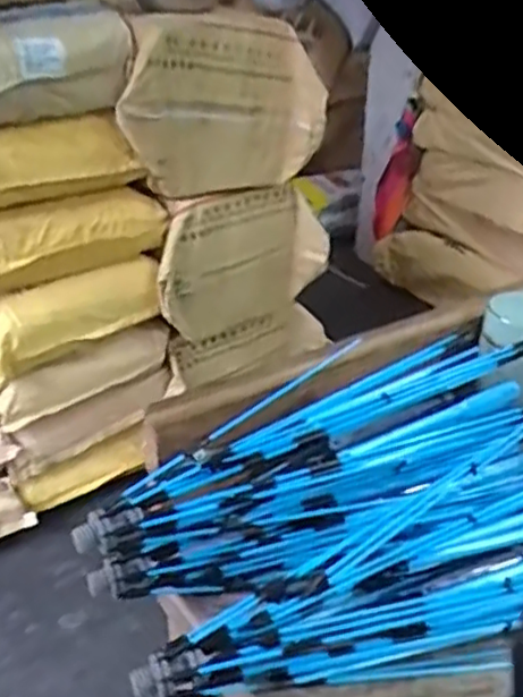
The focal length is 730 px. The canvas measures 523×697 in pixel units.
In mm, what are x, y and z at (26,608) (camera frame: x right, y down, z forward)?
(-434, 481, 1334)

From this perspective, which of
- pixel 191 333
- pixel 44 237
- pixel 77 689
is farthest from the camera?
pixel 191 333

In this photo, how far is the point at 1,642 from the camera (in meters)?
1.272

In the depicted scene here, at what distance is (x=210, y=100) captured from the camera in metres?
1.330

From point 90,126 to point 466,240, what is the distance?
3.921ft

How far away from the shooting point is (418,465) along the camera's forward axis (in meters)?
0.470

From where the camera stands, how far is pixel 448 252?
2.144 metres

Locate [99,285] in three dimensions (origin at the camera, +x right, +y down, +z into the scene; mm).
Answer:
(-310, -121, 1396)

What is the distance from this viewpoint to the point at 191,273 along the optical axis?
4.916ft

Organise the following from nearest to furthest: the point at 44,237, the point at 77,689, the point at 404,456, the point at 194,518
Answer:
the point at 194,518, the point at 404,456, the point at 77,689, the point at 44,237

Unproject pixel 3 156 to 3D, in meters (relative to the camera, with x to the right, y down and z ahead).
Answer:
(-0.430, -0.320, 1.221)

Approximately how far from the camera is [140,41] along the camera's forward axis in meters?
1.285

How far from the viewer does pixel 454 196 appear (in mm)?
2049

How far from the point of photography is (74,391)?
1.432 m

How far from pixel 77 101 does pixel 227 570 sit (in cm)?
106.1

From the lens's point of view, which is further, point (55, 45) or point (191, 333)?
point (191, 333)

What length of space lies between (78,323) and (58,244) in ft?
0.522

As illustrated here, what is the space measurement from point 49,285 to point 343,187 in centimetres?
160.9

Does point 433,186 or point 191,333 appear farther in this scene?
point 433,186

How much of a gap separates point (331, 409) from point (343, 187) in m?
2.350

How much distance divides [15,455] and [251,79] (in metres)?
0.845

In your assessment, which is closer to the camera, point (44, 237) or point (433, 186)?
point (44, 237)

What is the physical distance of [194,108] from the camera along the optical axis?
4.357 ft
